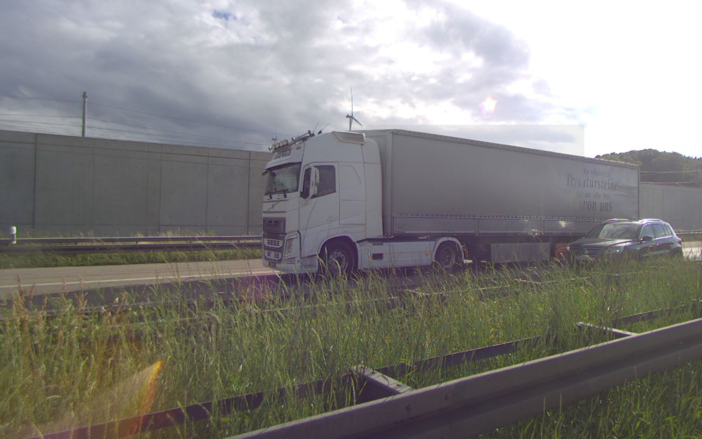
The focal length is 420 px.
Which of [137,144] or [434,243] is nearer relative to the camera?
[434,243]

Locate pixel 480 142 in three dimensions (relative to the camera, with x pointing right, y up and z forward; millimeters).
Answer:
(4179, 2381, 13506)

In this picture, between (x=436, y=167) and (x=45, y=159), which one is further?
(x=45, y=159)

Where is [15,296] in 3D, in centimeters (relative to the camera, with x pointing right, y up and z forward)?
(-638, -141, 810)

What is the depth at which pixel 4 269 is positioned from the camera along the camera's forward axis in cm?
1270

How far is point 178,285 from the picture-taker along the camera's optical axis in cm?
947

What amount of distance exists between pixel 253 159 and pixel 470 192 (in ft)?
49.5

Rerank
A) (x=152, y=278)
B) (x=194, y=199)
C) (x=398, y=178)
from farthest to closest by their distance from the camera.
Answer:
(x=194, y=199) → (x=398, y=178) → (x=152, y=278)

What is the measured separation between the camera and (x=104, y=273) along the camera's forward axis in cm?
1169

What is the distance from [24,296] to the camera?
8090 millimetres

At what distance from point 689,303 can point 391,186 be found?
824 cm

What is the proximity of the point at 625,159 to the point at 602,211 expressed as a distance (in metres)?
2.75

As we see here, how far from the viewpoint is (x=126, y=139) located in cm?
2146

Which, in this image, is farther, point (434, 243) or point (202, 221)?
point (202, 221)

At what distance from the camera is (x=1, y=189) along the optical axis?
18990 millimetres

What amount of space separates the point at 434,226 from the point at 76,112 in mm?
37715

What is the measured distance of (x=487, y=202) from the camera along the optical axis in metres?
13.7

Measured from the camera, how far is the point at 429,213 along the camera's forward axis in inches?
495

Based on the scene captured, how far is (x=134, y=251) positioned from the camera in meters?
16.4

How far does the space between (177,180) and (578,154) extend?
760 inches

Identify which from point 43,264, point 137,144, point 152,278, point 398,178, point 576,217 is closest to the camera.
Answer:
point 152,278

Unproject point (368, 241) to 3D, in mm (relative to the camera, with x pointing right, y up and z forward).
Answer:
(486, -574, 11446)

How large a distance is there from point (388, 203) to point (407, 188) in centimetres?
79
